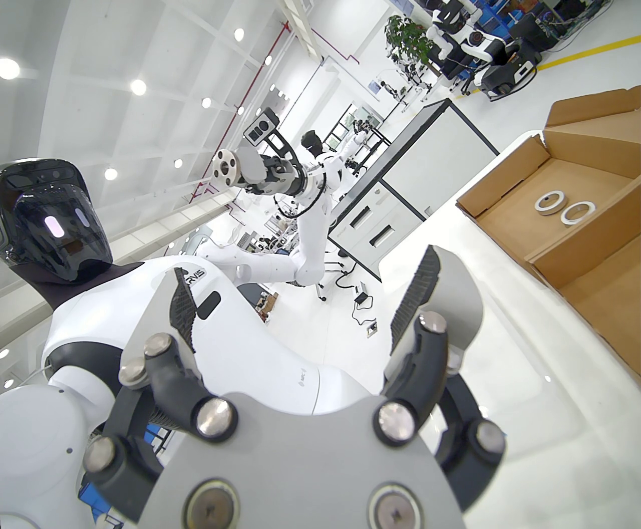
Guess how far point <321, 31> is from the lens. (Unit: m) A rough figure will do. Digits only.
4.7
Guess how far point <254, 67> is from the lens. (Unit: m) A rough figure will do. Digits only.
5.1
Guess how far point <143, 57> is from the lens. (Unit: m) A rough figure will do. Digits only.
3.1
Guess how far point <132, 159> is from the lens. (Unit: m) A rough figure will do. Digits only.
4.0
Guess how far point <177, 315> is from the lens. (Unit: m) A rough figure will do. Digits only.
0.1
Which is closest to the camera between point <165, 324> and point <249, 447>?
point <249, 447>
